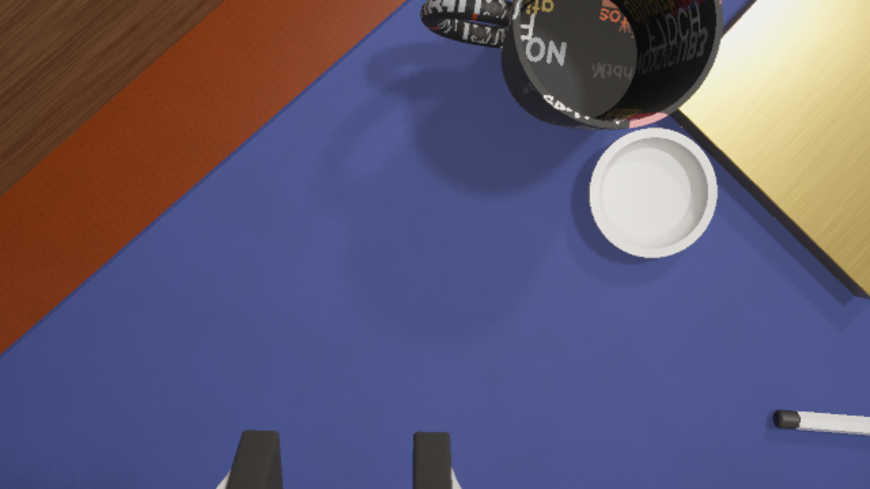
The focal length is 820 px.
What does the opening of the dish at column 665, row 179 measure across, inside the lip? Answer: 5.3 cm
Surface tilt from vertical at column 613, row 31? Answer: 90°
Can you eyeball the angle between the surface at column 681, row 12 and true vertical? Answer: 4°
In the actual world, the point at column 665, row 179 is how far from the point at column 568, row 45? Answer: 8.0 cm
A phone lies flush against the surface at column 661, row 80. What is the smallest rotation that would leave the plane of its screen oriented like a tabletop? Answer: 85°
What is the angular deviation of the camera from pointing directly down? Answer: 5°
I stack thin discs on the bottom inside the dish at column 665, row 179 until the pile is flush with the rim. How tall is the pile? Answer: 1.1 cm
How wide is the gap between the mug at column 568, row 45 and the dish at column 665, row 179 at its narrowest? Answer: 1.0 cm
